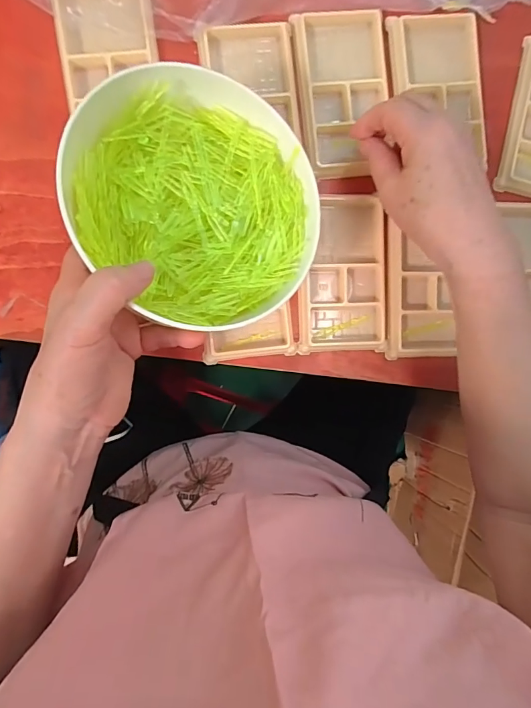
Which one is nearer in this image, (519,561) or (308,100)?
(519,561)

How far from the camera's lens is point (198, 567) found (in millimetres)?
256

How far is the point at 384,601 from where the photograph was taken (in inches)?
9.43

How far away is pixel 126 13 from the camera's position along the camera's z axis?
331 mm

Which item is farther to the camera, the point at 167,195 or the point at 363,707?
the point at 167,195

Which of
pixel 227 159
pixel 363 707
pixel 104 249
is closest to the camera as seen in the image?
pixel 363 707

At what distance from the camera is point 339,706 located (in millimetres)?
182

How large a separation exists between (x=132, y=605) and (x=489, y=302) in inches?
11.34

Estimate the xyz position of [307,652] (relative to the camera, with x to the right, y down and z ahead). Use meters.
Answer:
(0.020, 0.143, 0.200)

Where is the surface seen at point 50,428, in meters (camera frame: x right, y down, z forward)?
(-0.125, 0.043, 0.239)

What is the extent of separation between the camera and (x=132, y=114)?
268 mm

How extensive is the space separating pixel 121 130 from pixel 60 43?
14.5 centimetres

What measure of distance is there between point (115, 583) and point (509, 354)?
29.2 centimetres

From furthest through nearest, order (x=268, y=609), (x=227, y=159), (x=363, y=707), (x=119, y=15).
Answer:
(x=119, y=15) → (x=227, y=159) → (x=268, y=609) → (x=363, y=707)

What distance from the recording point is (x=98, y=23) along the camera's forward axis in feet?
1.097

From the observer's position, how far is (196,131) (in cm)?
29.1

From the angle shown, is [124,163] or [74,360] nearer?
[74,360]

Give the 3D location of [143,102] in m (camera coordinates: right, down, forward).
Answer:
(-0.079, -0.162, 0.269)

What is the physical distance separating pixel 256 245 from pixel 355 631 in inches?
9.44

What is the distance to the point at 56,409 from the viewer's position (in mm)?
235

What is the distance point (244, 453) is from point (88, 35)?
0.376 meters

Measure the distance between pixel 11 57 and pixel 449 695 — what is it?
51.1 cm

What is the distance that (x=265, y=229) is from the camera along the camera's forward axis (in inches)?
11.63
